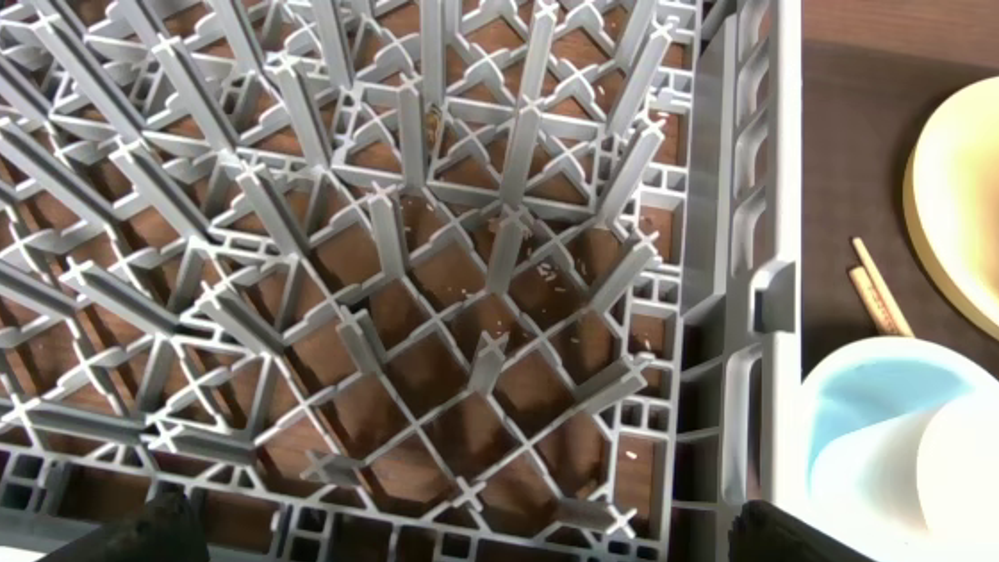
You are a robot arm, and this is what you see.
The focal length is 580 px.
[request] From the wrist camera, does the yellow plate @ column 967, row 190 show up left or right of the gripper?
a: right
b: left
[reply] a
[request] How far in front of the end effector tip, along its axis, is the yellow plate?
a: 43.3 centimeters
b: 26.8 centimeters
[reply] b
